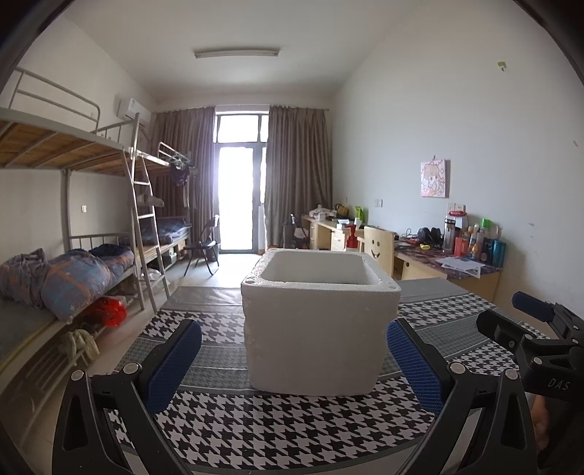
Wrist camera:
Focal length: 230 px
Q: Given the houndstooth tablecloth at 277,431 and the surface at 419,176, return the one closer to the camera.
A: The houndstooth tablecloth at 277,431.
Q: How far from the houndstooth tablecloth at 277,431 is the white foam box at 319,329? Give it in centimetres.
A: 13 cm.
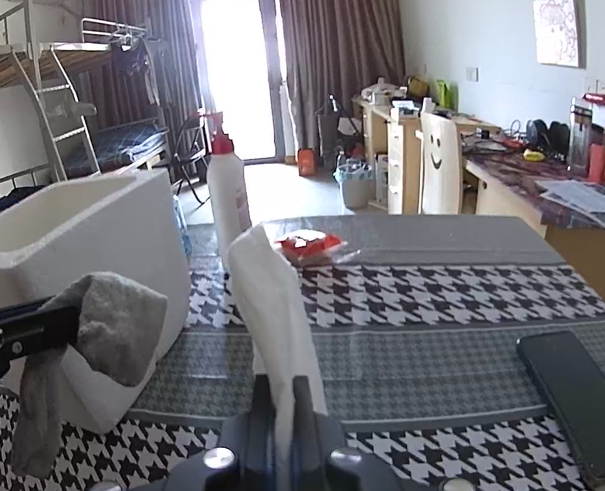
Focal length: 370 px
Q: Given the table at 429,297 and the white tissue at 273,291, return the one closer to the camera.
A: The white tissue.
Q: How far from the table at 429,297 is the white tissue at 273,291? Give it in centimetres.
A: 30 cm.
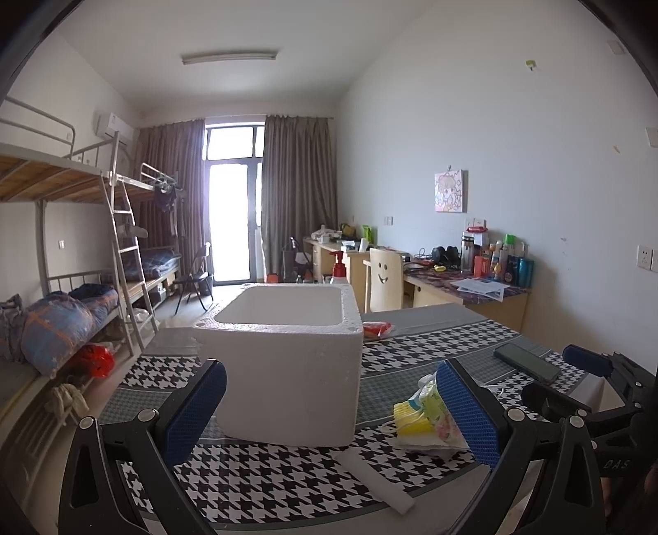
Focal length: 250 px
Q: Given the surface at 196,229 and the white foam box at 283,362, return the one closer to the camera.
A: The white foam box at 283,362.
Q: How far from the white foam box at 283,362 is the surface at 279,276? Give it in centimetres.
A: 359 cm.
